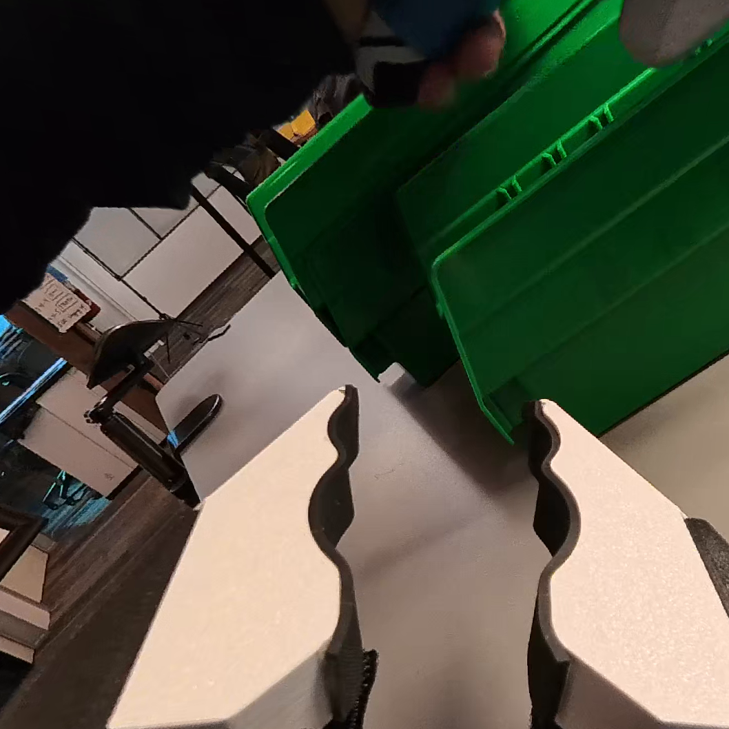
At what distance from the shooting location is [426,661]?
18.6 centimetres

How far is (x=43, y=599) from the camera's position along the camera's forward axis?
3.370m

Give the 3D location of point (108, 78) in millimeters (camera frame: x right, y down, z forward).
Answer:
(-79, -89, 215)

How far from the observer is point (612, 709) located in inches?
2.22

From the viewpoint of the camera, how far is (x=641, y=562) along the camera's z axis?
0.075 m

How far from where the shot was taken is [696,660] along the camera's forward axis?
59 millimetres

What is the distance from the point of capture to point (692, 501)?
160 mm

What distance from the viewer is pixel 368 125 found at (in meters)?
0.261

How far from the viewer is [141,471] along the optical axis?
3992 millimetres

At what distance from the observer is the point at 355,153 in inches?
10.40
